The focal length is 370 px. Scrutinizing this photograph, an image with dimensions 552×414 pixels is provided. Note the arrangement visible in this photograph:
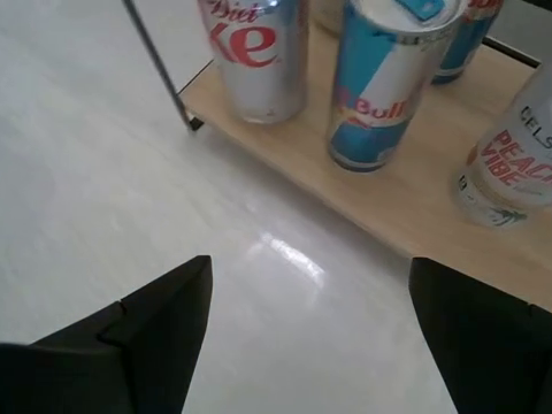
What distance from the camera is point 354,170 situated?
27.6cm

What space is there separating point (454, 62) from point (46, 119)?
380 mm

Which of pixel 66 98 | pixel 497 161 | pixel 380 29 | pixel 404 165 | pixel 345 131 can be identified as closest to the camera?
pixel 380 29

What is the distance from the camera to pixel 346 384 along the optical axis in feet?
0.845

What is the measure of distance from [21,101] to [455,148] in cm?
42.0

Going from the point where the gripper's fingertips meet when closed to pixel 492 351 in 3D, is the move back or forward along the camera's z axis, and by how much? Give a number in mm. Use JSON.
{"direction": "back", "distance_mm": 37}

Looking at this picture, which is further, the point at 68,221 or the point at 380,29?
the point at 68,221

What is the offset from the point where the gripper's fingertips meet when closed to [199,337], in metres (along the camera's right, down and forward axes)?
(-0.031, 0.014, -0.014)

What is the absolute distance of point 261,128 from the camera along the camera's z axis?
296mm

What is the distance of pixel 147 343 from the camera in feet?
0.215

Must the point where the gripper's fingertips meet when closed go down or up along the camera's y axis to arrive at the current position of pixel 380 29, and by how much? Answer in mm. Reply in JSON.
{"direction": "up", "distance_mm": 95}

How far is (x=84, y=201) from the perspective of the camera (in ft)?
1.108

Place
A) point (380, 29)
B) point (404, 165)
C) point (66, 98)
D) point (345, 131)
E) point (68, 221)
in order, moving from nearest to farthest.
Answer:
point (380, 29) → point (345, 131) → point (404, 165) → point (68, 221) → point (66, 98)

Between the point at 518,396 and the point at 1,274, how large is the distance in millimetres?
375

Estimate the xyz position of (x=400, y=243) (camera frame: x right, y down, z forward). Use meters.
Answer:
(0.088, 0.025, 0.260)

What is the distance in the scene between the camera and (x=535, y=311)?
72 mm

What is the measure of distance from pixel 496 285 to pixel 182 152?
0.276 meters

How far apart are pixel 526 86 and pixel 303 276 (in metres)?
0.188

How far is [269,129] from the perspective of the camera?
295 millimetres

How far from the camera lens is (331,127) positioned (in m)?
0.254

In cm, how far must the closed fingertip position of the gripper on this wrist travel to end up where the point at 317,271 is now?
18.6

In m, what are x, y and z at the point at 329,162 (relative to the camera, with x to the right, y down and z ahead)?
(0.041, -0.033, 0.283)

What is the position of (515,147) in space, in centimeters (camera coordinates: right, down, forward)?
(12.3, -3.0, 18.9)

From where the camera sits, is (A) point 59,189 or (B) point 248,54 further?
(A) point 59,189

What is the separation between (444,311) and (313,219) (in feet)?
0.734

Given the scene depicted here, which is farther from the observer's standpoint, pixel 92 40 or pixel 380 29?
pixel 92 40

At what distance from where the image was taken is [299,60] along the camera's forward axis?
0.799 ft
